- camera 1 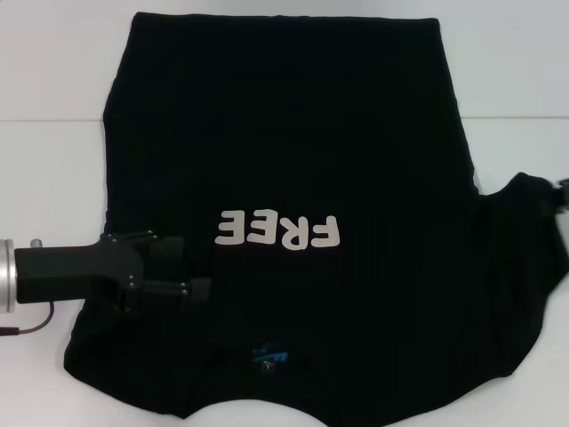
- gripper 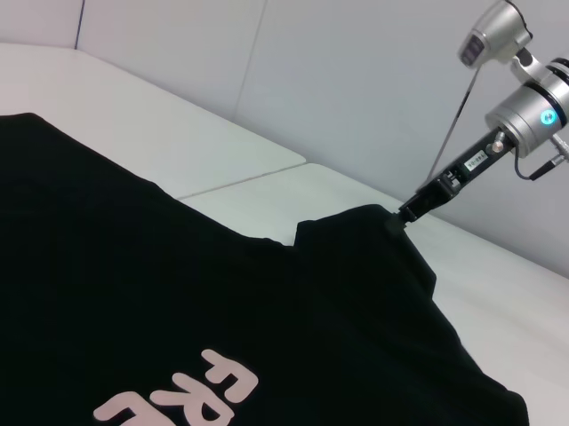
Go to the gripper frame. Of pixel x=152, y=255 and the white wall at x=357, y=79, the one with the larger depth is the white wall at x=357, y=79.
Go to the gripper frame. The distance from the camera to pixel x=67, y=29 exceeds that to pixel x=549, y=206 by 234 millimeters.
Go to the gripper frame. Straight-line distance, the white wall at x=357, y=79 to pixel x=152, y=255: 518 millimeters.
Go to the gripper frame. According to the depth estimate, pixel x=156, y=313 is 404 millimeters from the camera.
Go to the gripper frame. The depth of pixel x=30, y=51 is 943 millimeters.
